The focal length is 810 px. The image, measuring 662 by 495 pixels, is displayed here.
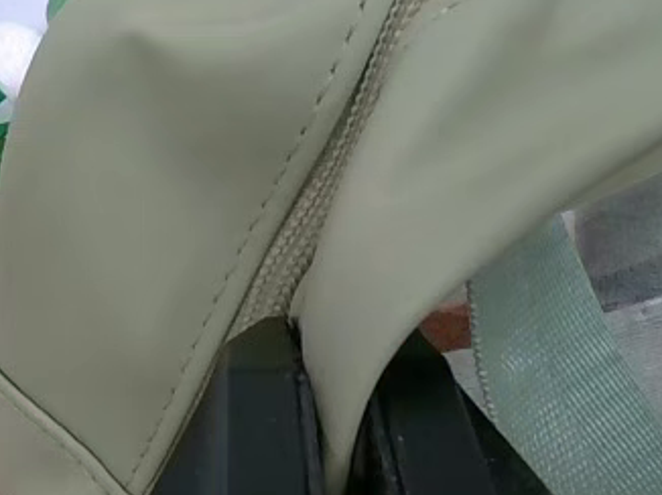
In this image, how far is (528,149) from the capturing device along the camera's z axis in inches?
3.55

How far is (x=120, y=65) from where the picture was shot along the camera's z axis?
10.6 centimetres

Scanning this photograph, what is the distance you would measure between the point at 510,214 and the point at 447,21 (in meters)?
0.022

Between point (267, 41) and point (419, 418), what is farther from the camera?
point (267, 41)

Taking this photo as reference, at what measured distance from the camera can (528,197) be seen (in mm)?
88

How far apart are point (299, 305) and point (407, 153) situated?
0.070ft

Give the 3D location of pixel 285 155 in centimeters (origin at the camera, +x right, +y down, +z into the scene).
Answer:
(-0.5, -1.1, 9.4)

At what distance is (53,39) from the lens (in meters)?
0.117

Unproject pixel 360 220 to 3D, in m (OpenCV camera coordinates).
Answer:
(0.003, -0.003, 0.083)

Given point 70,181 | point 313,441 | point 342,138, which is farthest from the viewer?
point 70,181

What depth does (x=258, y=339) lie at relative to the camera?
85mm

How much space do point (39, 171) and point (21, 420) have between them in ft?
0.145

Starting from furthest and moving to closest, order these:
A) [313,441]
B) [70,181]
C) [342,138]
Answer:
[70,181] → [342,138] → [313,441]

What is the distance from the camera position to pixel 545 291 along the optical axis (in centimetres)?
10.6

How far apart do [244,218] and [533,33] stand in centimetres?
3.9

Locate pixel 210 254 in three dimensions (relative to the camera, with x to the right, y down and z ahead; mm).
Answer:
(-16, 1, 102)

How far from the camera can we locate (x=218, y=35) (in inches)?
3.83

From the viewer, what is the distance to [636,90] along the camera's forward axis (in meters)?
0.099

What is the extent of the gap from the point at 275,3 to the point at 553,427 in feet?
0.216

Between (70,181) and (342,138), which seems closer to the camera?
(342,138)

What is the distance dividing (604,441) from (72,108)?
86 millimetres

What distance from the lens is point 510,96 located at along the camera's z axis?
91mm
